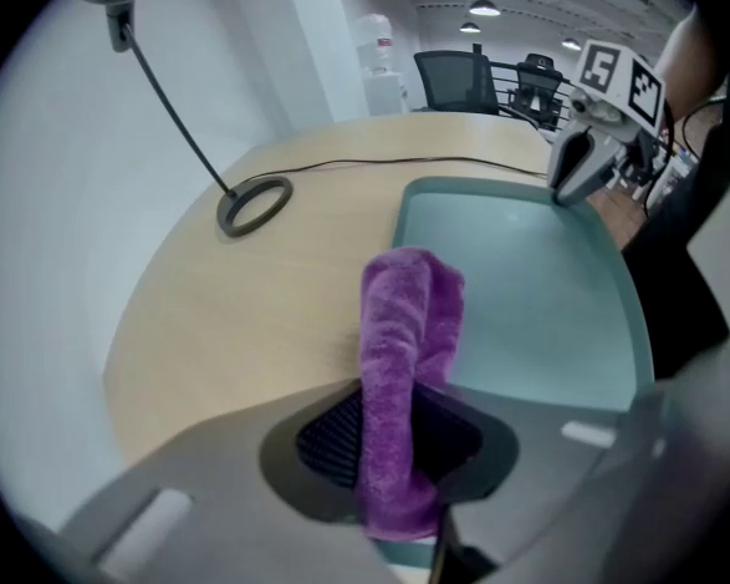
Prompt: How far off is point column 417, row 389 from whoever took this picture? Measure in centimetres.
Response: ~9 centimetres

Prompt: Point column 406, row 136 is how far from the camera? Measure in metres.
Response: ~0.30 metres

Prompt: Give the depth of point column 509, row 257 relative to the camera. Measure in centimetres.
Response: ~14 centimetres

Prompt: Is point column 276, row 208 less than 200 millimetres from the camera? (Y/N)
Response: N

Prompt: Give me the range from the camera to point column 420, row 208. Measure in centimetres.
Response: ~19 centimetres

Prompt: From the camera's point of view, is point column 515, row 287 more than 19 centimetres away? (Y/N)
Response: N

